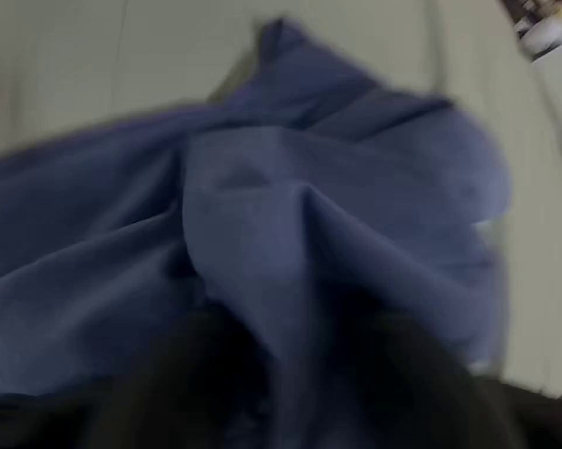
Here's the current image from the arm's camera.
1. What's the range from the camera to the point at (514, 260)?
0.235 m
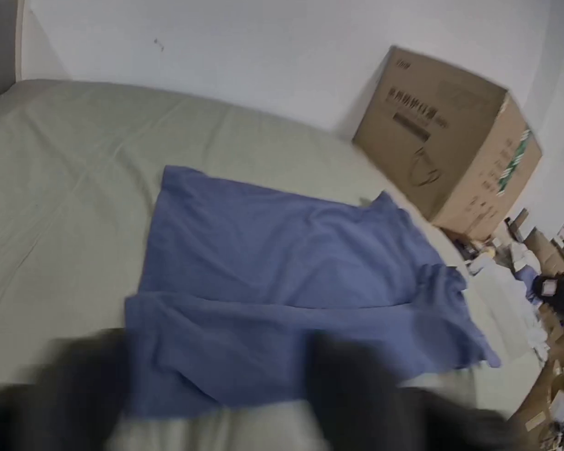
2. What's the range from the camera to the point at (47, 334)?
0.158 m
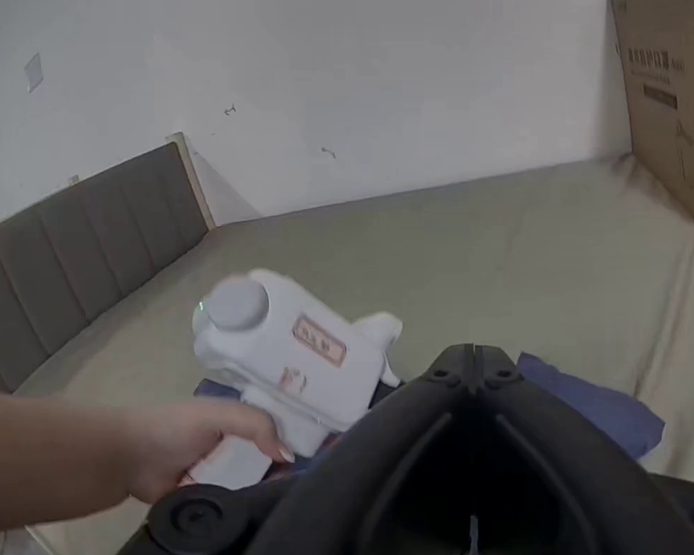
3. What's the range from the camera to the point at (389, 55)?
1.028 m
